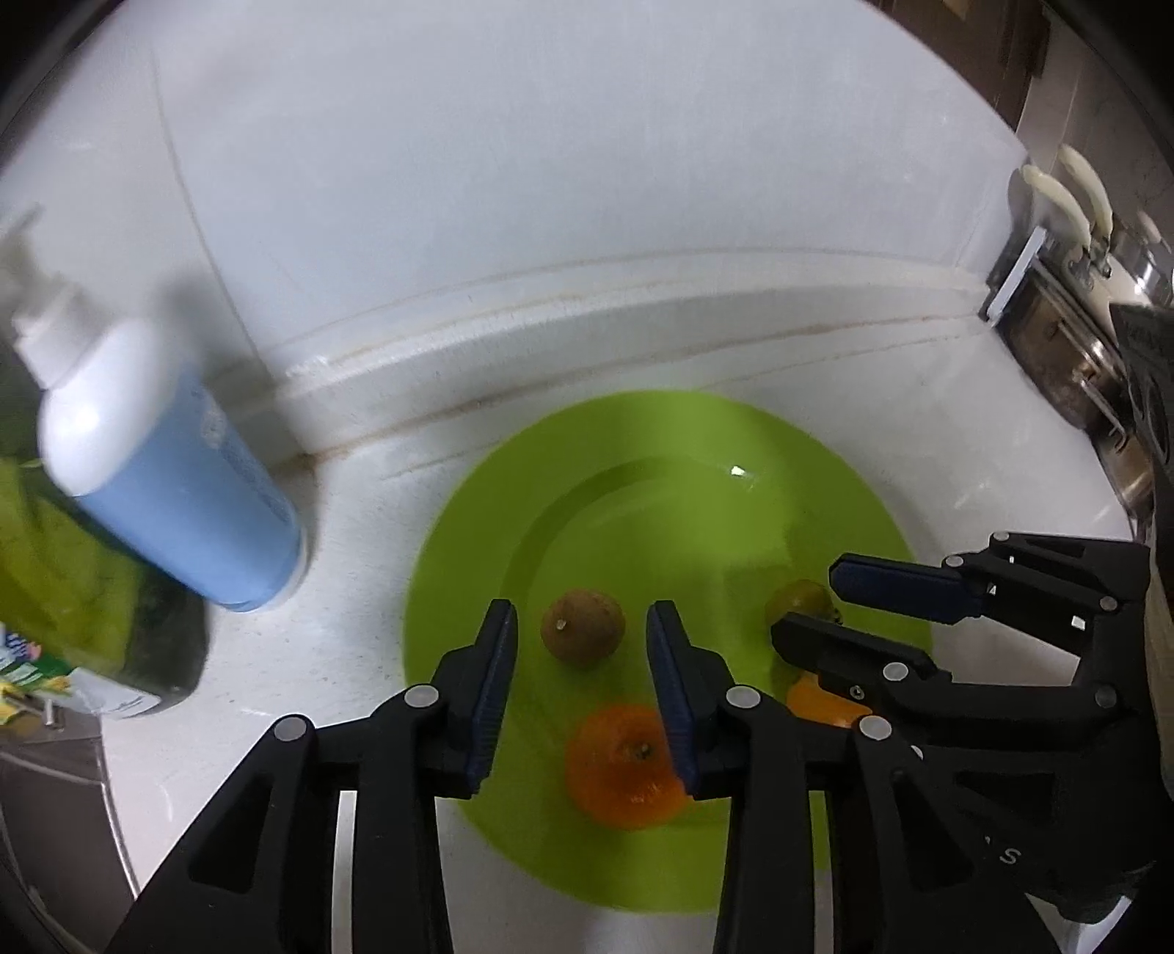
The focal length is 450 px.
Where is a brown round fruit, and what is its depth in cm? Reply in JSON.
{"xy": [582, 627], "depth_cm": 14.5}
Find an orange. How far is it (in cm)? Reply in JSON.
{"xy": [624, 764], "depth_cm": 11.1}
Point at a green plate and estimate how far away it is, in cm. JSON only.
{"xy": [660, 439], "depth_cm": 20.3}
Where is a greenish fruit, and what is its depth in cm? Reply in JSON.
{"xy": [799, 599], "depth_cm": 15.3}
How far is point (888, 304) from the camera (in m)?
0.296
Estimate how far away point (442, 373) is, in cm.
20.4
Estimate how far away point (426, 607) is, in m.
0.153
